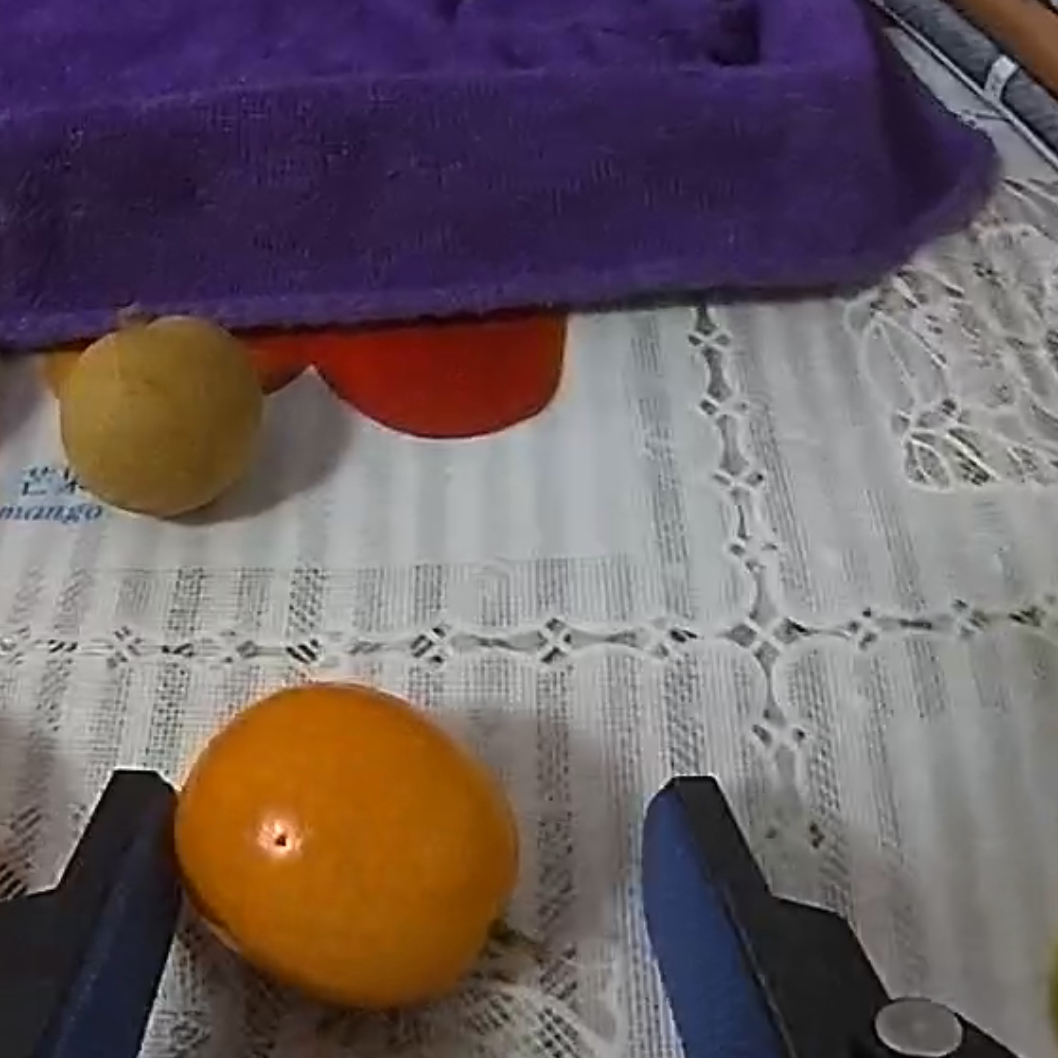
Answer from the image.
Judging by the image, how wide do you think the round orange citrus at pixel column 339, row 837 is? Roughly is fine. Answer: 0.03 m
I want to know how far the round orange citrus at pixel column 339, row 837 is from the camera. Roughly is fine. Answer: 0.10 m
